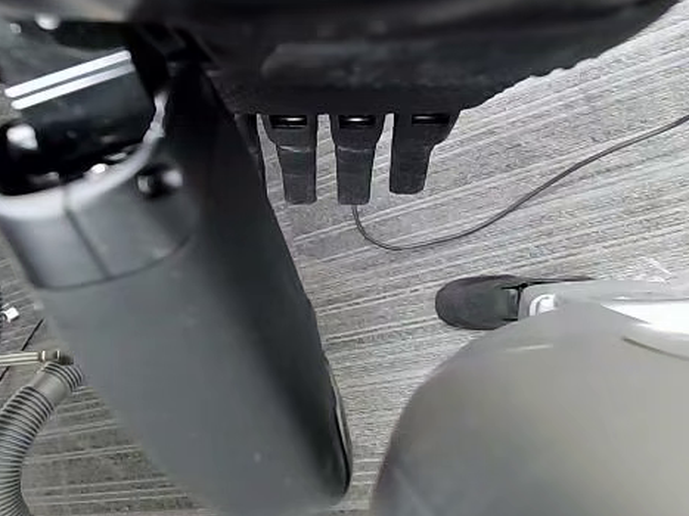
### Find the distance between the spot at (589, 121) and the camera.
About 21.8 in.

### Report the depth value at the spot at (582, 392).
Somewhere near 7.7 in.

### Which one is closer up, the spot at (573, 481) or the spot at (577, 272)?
Going with the spot at (573, 481).

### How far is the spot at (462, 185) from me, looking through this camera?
Close to 23.8 in.

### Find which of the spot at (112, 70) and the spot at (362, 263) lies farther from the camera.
The spot at (362, 263) is the more distant one.

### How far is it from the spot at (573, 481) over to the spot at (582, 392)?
I get 1.8 in.

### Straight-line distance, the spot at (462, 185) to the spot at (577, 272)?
Best guess: 7.0 in.

